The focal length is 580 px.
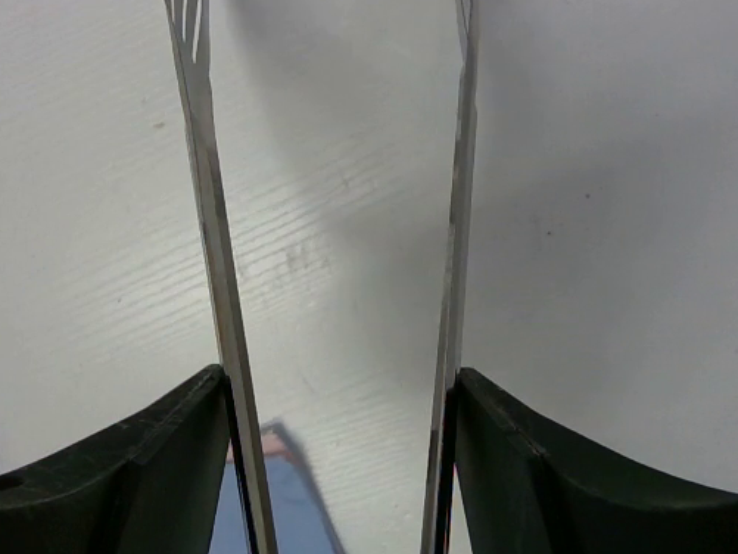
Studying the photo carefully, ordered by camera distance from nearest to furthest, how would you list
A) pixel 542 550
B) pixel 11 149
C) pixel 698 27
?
pixel 542 550, pixel 698 27, pixel 11 149

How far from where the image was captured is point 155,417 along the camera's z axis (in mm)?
103

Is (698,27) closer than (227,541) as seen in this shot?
Yes

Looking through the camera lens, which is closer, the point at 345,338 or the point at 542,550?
the point at 542,550

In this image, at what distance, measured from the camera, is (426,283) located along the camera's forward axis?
226 millimetres

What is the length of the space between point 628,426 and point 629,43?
0.142m

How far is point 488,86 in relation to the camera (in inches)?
8.46

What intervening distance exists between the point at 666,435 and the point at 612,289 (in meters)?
0.062

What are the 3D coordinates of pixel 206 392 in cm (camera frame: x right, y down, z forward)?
(-3.5, 2.5, 12.1)

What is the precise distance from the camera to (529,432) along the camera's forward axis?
0.096m

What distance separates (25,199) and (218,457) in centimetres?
16.8

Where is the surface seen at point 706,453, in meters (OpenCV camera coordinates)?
(0.130, 0.068, 0.227)

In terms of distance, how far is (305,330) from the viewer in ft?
0.764

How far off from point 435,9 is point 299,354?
0.140m

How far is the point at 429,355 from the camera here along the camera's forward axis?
0.756ft

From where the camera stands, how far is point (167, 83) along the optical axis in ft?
0.733

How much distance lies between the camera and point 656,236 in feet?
0.714

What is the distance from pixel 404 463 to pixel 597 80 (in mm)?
163

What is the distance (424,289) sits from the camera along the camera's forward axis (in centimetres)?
22.7

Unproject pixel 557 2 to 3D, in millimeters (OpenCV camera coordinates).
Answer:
(66, -96, 209)

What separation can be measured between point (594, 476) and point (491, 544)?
3.7 cm

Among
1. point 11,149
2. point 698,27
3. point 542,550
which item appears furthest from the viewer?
point 11,149
